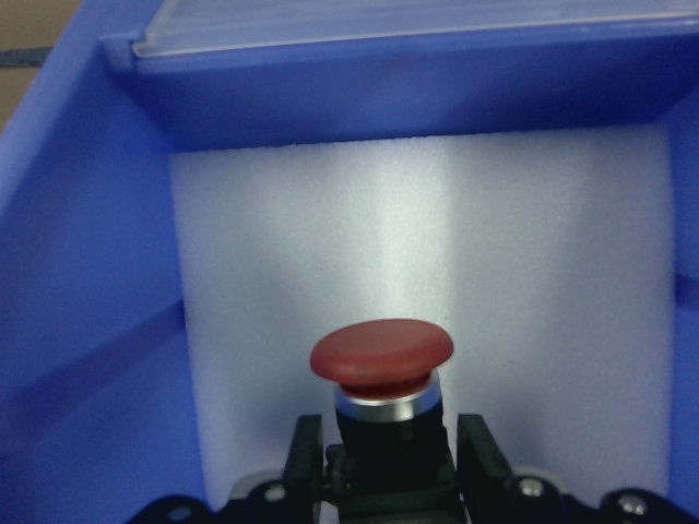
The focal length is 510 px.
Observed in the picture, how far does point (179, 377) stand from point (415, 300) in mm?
90

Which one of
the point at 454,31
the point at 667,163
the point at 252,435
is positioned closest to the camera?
the point at 454,31

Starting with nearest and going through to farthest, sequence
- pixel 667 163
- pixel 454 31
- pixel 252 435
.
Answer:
1. pixel 454 31
2. pixel 667 163
3. pixel 252 435

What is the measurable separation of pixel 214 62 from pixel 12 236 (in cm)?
6.9

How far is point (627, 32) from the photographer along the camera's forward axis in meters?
0.135

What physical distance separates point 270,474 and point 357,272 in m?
0.081

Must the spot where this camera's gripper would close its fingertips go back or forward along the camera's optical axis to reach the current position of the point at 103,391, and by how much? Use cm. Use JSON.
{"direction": "back", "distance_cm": 2.2}

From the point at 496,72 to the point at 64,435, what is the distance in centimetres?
15.0

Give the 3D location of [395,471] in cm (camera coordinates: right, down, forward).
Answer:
(1.2, 5.6, 13.5)

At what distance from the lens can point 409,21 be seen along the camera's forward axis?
0.453 feet

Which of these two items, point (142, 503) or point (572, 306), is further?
point (572, 306)

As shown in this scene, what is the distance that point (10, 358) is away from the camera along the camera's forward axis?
10.5 cm

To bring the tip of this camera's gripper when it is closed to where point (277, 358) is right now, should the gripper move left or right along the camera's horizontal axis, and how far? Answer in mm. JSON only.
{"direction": "left", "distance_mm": 40}

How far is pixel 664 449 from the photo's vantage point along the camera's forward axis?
18.9 centimetres

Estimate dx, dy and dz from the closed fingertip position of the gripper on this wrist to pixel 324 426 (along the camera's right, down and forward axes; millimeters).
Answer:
(-22, 4, 31)

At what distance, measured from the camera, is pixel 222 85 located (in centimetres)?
14.8

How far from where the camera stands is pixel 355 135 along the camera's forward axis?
0.178 meters

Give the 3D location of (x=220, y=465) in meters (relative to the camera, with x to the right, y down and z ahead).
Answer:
(-0.052, 0.080, 0.199)

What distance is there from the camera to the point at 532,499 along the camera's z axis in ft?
0.353

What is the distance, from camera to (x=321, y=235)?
186 millimetres

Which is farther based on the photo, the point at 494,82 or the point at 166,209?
the point at 166,209

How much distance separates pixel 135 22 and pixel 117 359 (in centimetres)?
9.5

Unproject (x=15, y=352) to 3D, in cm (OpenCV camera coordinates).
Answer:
(-7.1, 1.9, 10.6)

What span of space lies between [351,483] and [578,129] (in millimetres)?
139

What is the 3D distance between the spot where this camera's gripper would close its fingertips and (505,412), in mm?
57

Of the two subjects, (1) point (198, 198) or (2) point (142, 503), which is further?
(1) point (198, 198)

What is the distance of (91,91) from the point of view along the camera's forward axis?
132 millimetres
